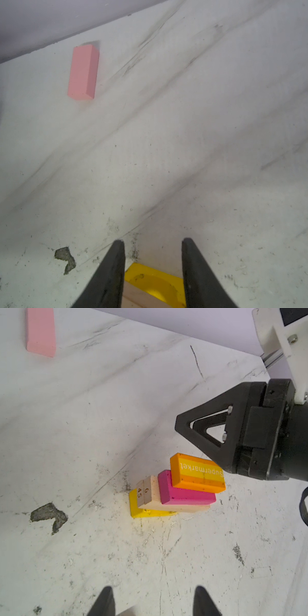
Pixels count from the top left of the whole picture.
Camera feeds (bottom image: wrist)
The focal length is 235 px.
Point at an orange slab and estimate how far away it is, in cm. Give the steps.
Position in the image: (197, 477)
Edges: (195, 490), (200, 458)
Apparent size = √((200 − 195)² + (490 − 458)²) = 32 px
Actual size ≈ 2.9 cm
Distance from the camera = focal length × actual size ÷ apparent size = 235 × 2.9 ÷ 32 = 21.3 cm
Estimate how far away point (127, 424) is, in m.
0.310
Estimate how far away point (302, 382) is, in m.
0.180
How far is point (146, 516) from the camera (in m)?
0.273
